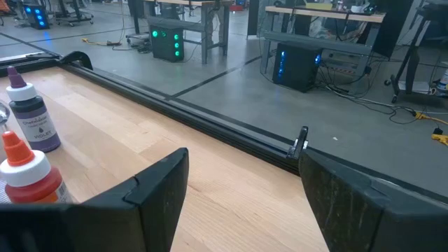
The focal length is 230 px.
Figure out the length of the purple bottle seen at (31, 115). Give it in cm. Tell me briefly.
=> 11.7cm or so.
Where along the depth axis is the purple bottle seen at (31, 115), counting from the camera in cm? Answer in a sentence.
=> It's 29.3cm away.
